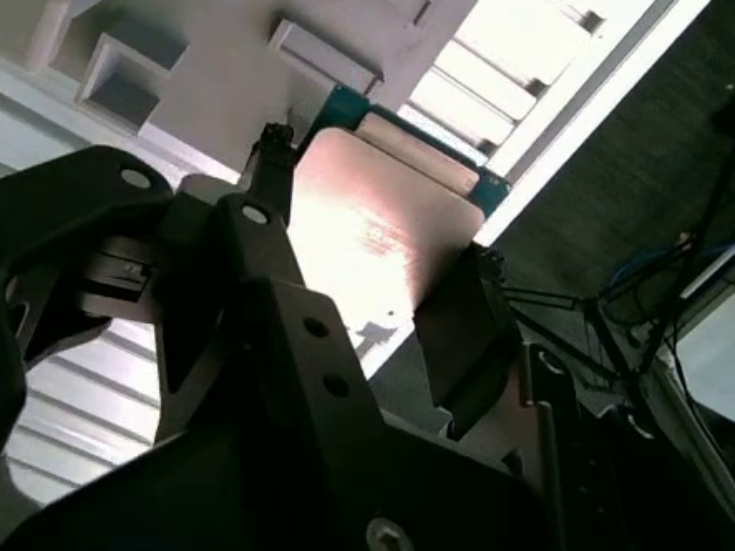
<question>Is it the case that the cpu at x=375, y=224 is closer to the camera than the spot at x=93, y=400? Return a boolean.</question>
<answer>true</answer>
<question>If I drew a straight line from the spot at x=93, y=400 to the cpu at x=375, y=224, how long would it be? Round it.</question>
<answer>15 in</answer>
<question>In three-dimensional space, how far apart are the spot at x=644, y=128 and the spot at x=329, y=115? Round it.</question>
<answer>50 in</answer>
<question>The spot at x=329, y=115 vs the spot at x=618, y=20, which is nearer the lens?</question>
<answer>the spot at x=329, y=115</answer>
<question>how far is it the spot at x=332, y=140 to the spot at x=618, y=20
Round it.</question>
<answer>10 in</answer>
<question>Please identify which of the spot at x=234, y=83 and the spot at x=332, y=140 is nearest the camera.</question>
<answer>the spot at x=332, y=140</answer>
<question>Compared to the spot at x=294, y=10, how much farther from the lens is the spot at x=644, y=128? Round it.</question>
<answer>38 in</answer>
